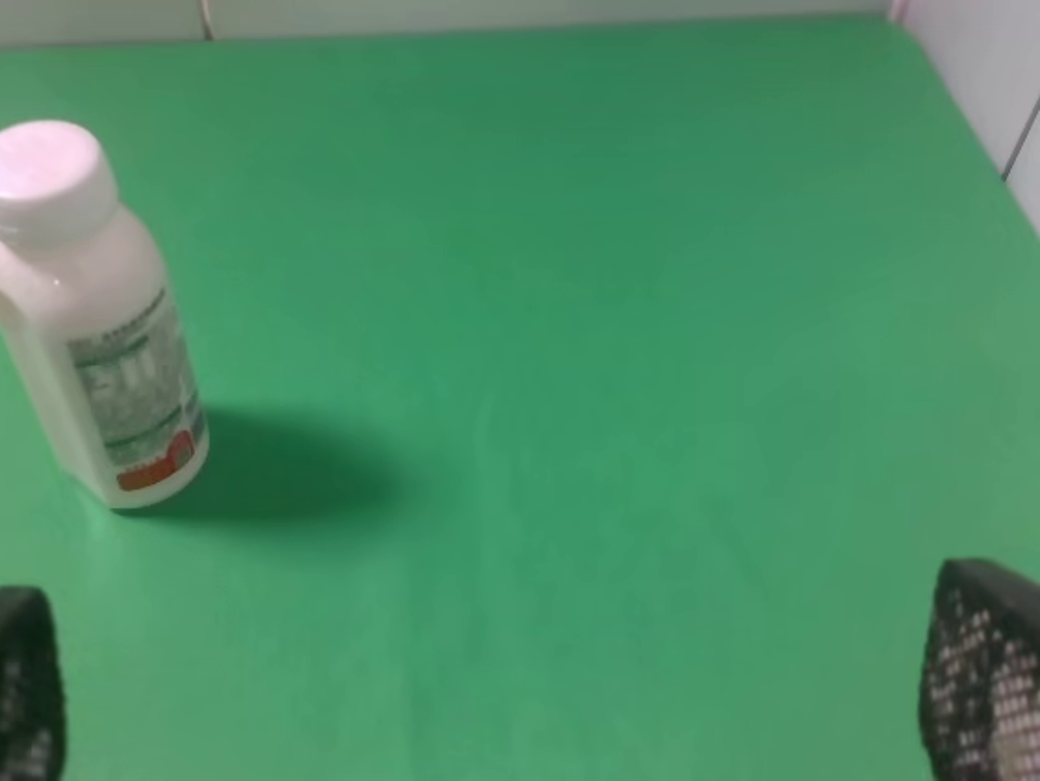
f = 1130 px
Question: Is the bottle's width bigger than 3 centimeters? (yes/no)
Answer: yes

